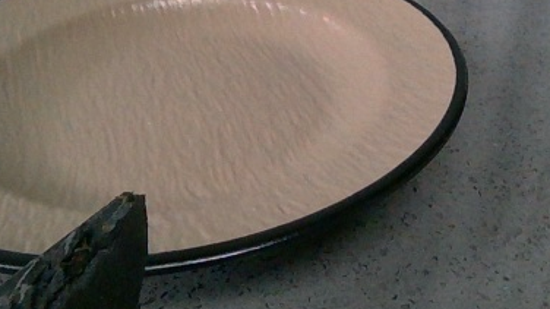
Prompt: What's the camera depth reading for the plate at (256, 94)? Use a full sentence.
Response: The plate at (256, 94) lies at roughly 262 mm from the camera.

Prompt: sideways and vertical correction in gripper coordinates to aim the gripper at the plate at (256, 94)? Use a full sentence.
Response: To line the gripper up with the plate at (256, 94) in its own frame, it should move 39 mm left and 67 mm down.

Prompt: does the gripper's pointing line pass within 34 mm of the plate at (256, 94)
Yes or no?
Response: No

